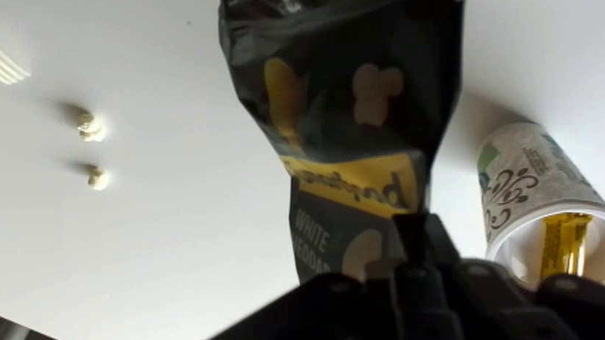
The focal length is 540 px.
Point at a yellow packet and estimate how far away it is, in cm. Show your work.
Location: (565, 245)
Edge pixels: (543, 245), (585, 248)
Size in the image = √((585 − 543)² + (248 − 245)²) = 42 px
Physical size ≈ 2.4 cm
Distance = focal length × physical size ÷ size in the image = 540 × 2.4 ÷ 42 = 30.9 cm
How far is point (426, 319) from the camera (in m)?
0.101
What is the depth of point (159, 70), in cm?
39.4
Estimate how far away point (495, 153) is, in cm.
38.8
